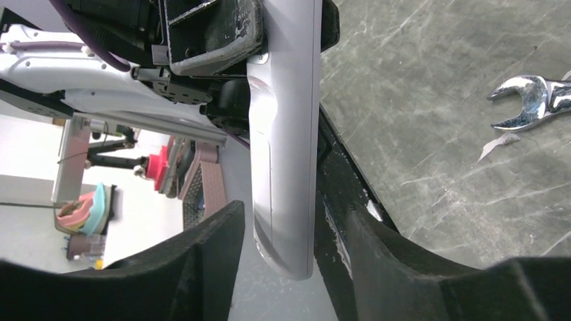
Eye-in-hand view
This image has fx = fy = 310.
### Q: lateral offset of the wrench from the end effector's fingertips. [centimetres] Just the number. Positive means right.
+17.8

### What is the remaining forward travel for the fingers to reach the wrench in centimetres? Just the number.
9.5

